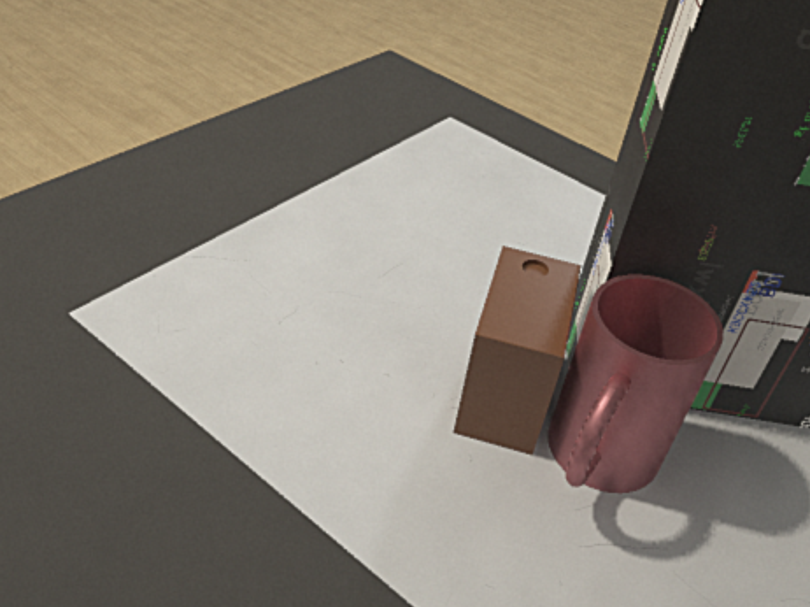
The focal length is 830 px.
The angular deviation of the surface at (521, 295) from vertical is 90 degrees.
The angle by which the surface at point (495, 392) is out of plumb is 0 degrees.
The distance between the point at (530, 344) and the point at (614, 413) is 5 cm.
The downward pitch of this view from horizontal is 41 degrees.
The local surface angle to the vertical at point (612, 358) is 0 degrees.
